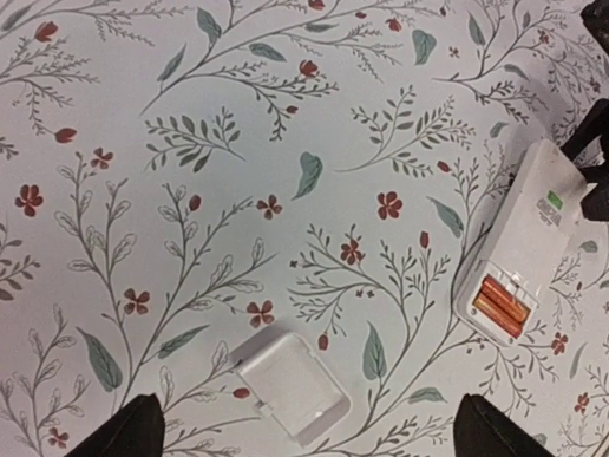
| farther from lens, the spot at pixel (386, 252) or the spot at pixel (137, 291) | spot at pixel (386, 252) |
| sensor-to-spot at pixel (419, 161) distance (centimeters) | 23.5 |
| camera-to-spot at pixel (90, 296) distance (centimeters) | 17.8 |
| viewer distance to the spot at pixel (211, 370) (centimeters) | 18.8 |
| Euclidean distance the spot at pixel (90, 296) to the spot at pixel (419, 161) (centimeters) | 19.9 |
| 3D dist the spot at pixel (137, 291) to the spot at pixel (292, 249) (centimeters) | 8.1 |
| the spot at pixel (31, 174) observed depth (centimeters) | 17.8 |
